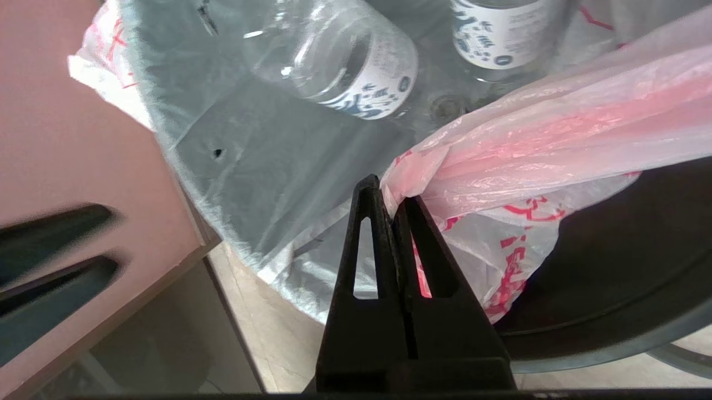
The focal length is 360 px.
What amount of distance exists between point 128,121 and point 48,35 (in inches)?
5.60

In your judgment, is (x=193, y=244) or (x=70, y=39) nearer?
(x=70, y=39)

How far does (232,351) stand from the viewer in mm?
1071

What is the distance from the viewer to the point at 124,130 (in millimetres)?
569

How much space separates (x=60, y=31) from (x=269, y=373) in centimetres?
98.2

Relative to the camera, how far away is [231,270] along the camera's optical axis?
0.84 metres

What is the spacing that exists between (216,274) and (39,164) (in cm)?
48.4

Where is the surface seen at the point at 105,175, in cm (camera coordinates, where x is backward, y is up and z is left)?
(-55.4, 3.9, 39.0)

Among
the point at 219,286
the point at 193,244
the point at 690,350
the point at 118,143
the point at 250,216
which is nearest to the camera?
the point at 250,216

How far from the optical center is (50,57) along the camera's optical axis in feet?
1.55

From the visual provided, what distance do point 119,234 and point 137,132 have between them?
172 mm

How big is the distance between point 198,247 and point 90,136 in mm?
289

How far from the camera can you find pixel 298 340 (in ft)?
2.85

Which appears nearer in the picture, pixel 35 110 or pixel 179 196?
pixel 35 110

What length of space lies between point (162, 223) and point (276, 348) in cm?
48.8

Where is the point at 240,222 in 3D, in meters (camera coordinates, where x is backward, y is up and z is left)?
(-0.210, -0.013, 0.068)

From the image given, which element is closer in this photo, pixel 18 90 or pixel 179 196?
pixel 18 90

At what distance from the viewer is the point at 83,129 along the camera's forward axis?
51.9cm

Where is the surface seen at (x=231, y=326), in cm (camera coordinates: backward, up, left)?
(-103.3, -36.5, 36.0)

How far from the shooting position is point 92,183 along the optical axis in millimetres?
540

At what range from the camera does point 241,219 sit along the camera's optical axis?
210 millimetres

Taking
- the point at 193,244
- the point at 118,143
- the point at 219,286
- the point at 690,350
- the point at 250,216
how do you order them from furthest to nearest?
1. the point at 219,286
2. the point at 193,244
3. the point at 118,143
4. the point at 690,350
5. the point at 250,216

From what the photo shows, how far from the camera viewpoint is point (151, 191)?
623 mm
